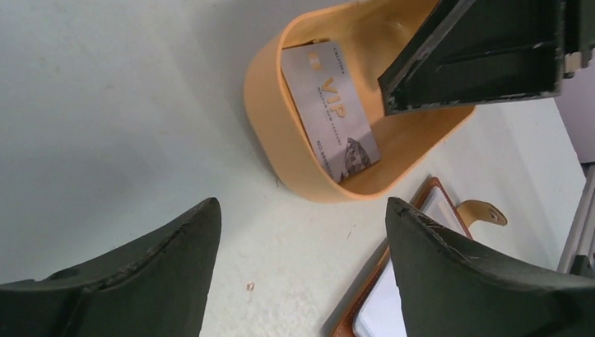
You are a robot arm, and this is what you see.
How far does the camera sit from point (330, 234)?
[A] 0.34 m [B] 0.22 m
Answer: B
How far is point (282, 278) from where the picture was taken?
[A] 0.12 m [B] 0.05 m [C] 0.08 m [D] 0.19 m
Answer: D
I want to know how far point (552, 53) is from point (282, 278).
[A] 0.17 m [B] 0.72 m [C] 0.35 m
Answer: A
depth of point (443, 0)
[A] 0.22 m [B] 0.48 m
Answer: A
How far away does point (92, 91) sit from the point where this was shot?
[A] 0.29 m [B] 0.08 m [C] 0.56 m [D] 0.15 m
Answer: D
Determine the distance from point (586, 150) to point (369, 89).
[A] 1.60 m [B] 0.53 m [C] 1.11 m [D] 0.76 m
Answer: B
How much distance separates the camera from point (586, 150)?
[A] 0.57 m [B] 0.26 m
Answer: A
